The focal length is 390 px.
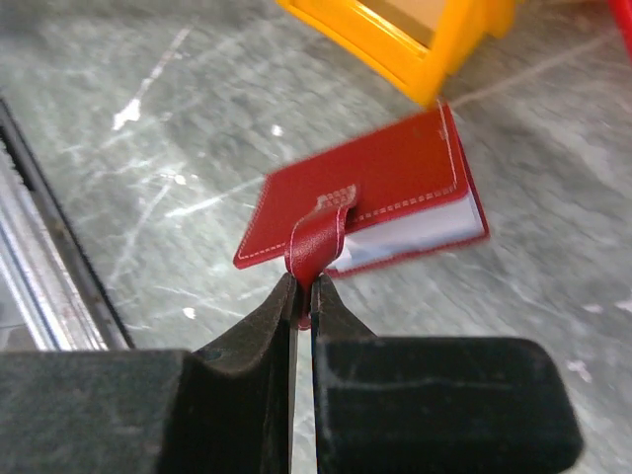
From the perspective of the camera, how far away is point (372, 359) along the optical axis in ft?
0.108

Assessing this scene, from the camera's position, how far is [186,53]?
0.984 feet

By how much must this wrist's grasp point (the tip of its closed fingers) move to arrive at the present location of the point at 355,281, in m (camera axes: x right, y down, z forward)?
(0.024, 0.014, 0.101)

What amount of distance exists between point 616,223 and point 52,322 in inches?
18.62

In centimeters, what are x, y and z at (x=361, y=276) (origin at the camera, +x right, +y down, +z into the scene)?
(2.5, 2.7, 24.9)

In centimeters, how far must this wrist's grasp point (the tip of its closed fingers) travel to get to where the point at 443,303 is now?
11.1

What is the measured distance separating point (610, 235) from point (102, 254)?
382mm

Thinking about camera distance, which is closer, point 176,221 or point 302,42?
point 302,42

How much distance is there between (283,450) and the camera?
7.1cm

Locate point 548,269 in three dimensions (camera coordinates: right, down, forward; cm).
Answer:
(12.0, 1.9, 20.5)

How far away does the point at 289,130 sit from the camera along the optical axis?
0.265 metres

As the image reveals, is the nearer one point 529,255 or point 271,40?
point 529,255

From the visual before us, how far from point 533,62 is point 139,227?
30.9 cm

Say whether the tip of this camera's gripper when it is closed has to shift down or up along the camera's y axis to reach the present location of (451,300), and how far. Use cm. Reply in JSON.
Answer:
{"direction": "down", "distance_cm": 2.2}

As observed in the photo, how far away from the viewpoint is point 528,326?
0.691 ft

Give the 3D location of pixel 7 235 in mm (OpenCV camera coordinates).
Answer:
(-340, 1, 413)

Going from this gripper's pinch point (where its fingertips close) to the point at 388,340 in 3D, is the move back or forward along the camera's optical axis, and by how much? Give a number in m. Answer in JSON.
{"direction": "back", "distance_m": 0.115}

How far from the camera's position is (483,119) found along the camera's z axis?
21.5 centimetres

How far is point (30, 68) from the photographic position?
0.385 meters

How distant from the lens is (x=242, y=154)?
283mm

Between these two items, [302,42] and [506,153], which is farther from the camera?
[302,42]

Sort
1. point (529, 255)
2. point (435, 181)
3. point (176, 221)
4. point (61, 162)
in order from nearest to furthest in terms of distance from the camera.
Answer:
1. point (435, 181)
2. point (529, 255)
3. point (176, 221)
4. point (61, 162)

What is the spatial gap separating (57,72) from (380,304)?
37.2 centimetres

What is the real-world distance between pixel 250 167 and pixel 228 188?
0.080ft

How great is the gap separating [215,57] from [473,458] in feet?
1.026

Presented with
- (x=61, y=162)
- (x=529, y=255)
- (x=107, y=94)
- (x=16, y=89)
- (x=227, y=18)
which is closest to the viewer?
(x=529, y=255)

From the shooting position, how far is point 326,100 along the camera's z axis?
0.831ft
